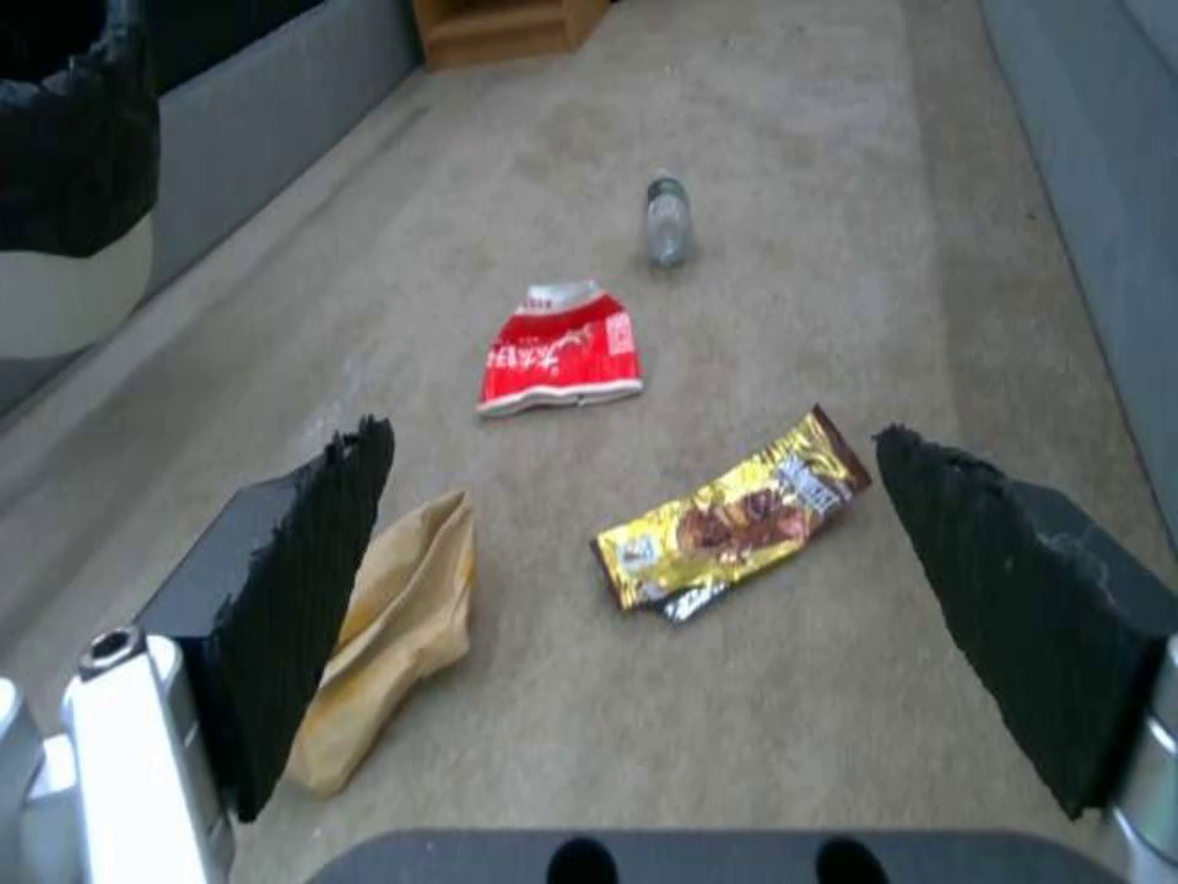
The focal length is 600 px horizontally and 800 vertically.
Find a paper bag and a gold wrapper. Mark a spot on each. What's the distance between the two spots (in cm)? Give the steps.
Paper bag: at (406, 616), depth: about 40.9 cm
Gold wrapper: at (730, 507), depth: about 46.3 cm
Difference in the image plane: about 24.0 cm
Depth difference = 46.3 - 40.9 = 5.4 cm
Straight-line distance = sqrt(difference in the image plane^2 + depth difference^2) = sqrt(24.0^2 + 5.4^2) = 24.6 cm
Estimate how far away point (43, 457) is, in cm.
72.4
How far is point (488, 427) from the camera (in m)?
0.60
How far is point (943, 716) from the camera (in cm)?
35.4
